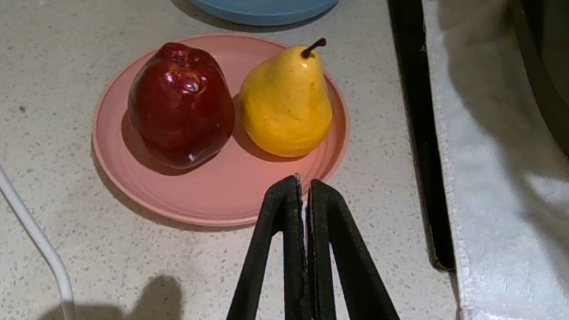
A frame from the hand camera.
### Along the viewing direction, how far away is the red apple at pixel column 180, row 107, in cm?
About 28.9 cm.

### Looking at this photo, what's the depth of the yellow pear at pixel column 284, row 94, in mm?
The yellow pear at pixel column 284, row 94 sits about 311 mm away.

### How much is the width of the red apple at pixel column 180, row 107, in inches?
Approximately 2.5 in.

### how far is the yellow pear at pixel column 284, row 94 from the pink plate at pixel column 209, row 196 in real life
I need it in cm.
approx 8.6 cm

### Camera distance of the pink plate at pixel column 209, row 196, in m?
Approximately 0.332 m.

